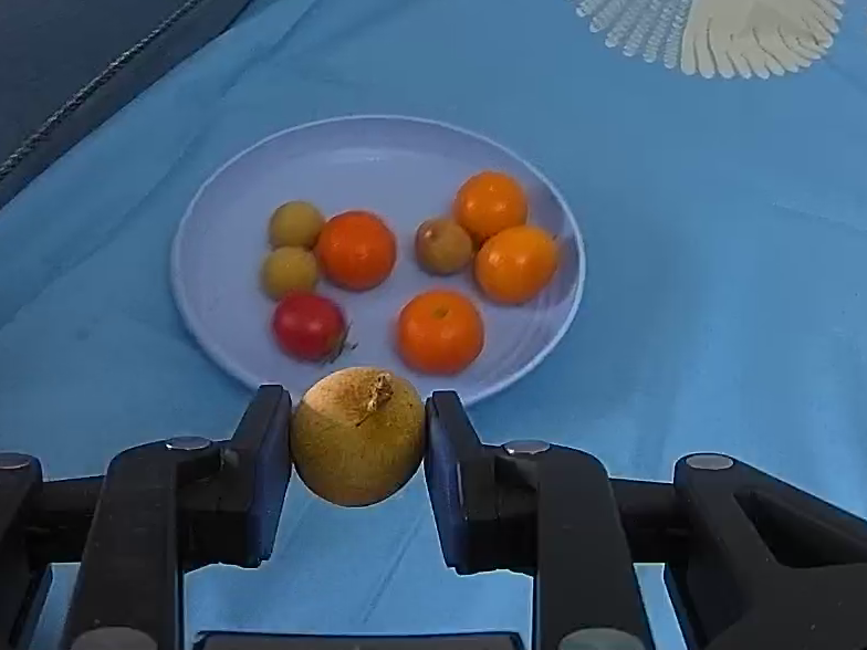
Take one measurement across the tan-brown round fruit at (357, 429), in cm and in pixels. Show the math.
Real span ≈ 2.2 cm
Edge pixels: (357, 368), (357, 506)
Span in the image = 506 - 368 = 138 px
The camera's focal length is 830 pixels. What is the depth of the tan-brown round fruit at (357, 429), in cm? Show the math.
Depth = focal length · real span / span in the image = 830 · 2.2 / 138 = 13.2 cm
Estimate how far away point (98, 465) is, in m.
0.325
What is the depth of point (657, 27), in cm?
54.3
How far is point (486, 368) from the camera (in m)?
0.348
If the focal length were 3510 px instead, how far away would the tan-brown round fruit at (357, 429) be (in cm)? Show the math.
Depth = focal length · real span / span in the image = 3510 · 2.2 / 138 = 56.0 cm
